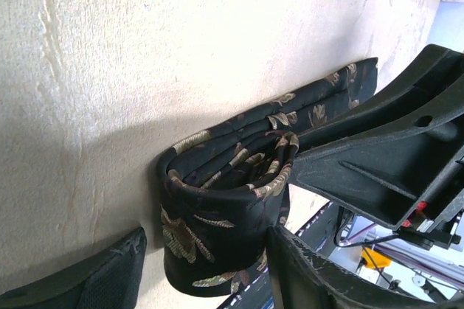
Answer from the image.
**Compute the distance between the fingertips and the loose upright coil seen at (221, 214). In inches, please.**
1.1

